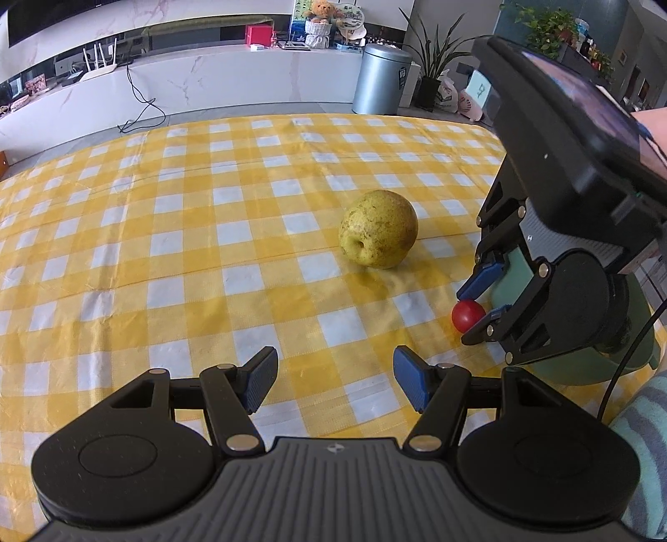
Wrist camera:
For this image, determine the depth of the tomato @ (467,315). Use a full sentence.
The z-distance from the camera to the tomato @ (467,315) is 8.7 inches.
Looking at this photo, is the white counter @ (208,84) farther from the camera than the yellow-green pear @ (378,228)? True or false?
true
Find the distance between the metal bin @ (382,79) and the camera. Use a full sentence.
The metal bin @ (382,79) appears at a camera distance of 50.6 inches.
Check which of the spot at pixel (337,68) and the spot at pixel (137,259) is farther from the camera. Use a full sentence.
Looking at the spot at pixel (337,68) and the spot at pixel (137,259), the one further back is the spot at pixel (337,68).
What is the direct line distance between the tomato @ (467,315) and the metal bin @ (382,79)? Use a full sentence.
In the real scene, the tomato @ (467,315) and the metal bin @ (382,79) are separated by 57.8 inches, point to point.
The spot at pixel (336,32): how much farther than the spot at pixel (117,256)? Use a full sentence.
The difference in camera distance, the spot at pixel (336,32) minus the spot at pixel (117,256), is 44.0 inches.
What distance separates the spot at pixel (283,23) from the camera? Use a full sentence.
The spot at pixel (283,23) lies at roughly 50.3 inches from the camera.
